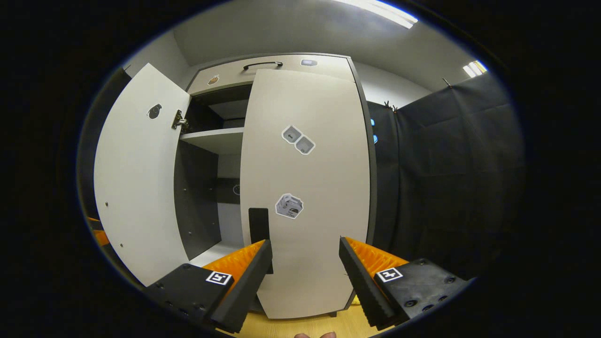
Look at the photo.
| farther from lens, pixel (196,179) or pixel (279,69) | pixel (196,179) |
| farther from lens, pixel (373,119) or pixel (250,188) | pixel (373,119) |
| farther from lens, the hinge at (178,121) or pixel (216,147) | pixel (216,147) |
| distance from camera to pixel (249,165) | 11.0 inches |
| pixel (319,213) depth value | 10.9 inches |
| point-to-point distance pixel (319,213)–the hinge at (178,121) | 17.6 inches |
